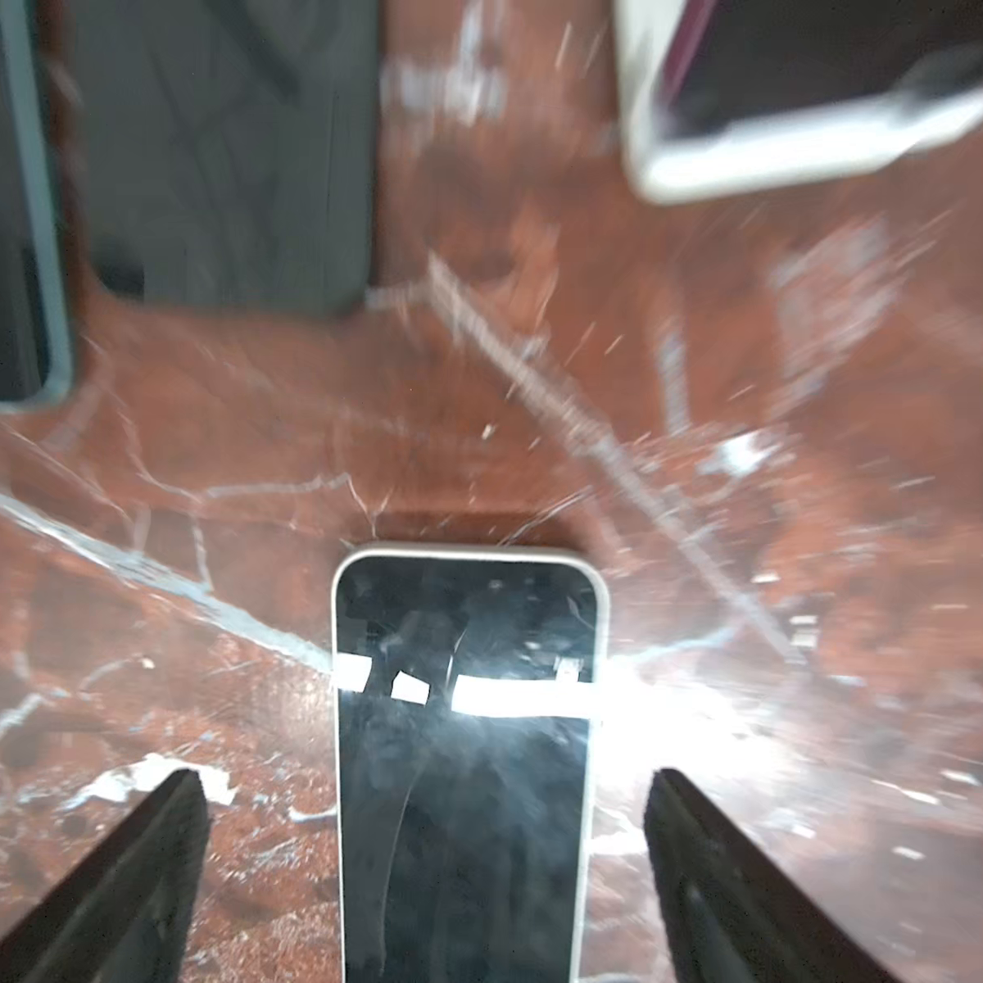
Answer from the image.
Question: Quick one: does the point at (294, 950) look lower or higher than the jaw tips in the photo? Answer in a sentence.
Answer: In the photo, the point at (294, 950) appears lower than the jaw tips.

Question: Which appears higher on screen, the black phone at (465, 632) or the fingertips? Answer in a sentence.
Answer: The black phone at (465, 632) is higher in the photo.

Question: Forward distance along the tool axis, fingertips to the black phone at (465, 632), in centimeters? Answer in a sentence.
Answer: Measured along the approach axis, the fingertips are short of the black phone at (465, 632) by 5.3 centimeters.

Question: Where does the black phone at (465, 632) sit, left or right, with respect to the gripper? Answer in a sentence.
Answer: In this image, the black phone at (465, 632) sits on the gripper's right.

